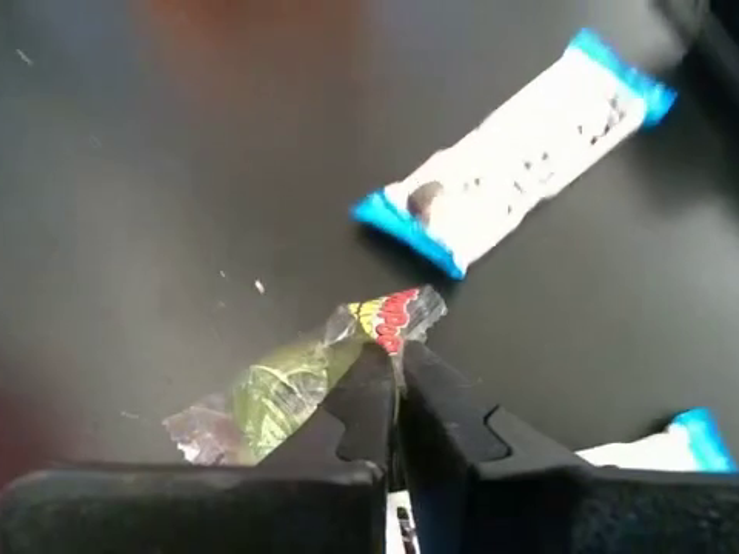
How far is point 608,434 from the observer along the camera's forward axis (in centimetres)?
12.0

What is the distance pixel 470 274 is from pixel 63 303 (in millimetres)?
112

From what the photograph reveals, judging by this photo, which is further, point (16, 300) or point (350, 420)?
point (16, 300)

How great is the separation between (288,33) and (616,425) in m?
0.149

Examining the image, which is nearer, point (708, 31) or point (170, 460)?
point (170, 460)

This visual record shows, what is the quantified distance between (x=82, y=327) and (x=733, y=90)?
0.192m

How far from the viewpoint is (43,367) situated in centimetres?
12.6

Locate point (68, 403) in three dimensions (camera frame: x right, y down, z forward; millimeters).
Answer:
(-78, 33, 123)

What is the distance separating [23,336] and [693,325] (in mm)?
175

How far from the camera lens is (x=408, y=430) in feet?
0.288

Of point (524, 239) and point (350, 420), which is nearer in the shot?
point (350, 420)

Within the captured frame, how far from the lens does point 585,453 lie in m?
0.116

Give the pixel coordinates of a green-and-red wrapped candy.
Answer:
[291, 377]

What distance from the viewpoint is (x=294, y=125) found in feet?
0.495

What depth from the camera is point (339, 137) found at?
0.489ft

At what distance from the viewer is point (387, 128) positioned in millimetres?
150

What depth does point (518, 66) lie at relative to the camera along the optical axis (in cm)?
15.6

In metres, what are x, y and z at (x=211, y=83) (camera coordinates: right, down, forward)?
(-0.051, -0.062, 0.157)
